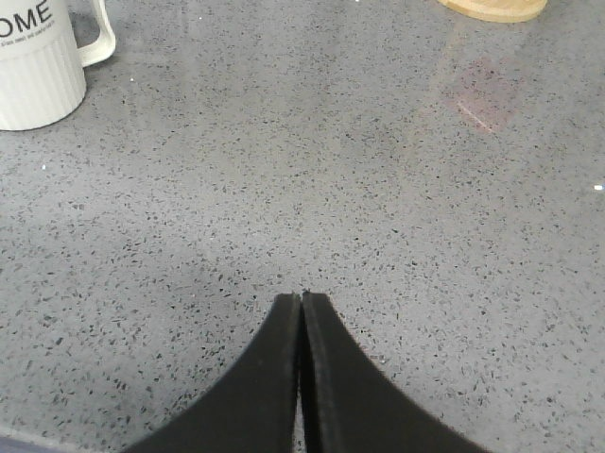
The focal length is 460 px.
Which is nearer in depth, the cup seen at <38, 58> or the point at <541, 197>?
The cup seen at <38, 58>

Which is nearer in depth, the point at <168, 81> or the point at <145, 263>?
The point at <145, 263>

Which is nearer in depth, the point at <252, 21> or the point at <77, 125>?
The point at <77, 125>

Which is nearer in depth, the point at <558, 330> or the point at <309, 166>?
The point at <558, 330>

